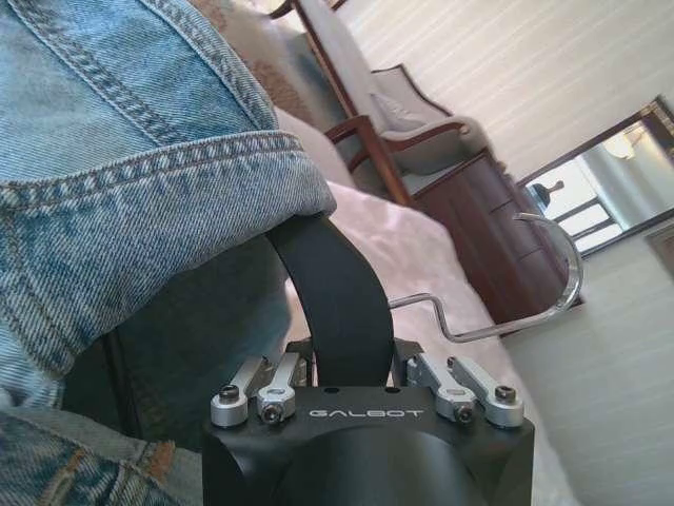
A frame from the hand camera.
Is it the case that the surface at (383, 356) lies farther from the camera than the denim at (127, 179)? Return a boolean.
True
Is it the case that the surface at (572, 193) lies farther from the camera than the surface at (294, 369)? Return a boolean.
True
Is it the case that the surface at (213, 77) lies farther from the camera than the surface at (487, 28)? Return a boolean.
False
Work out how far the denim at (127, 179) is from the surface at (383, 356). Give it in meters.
approx 0.13 m
